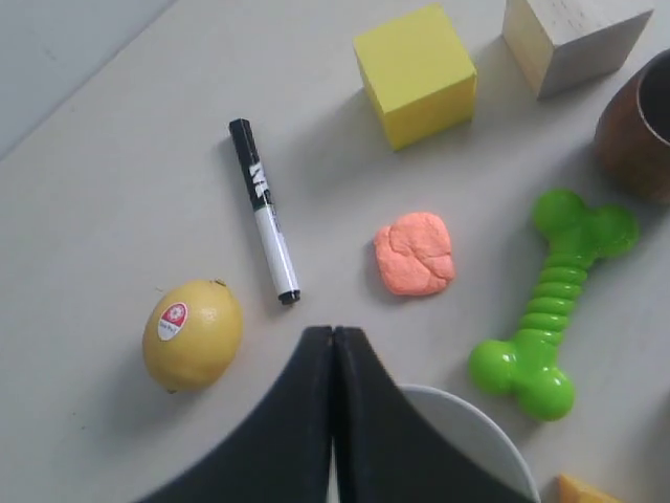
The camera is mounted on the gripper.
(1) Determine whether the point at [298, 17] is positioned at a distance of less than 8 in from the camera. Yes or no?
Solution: No
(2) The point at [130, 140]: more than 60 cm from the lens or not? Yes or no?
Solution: No
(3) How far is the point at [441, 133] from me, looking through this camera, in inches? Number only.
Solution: 14.5
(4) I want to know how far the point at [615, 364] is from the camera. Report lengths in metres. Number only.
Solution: 0.305
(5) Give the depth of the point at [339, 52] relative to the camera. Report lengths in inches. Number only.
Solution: 15.9
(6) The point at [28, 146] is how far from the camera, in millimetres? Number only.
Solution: 437
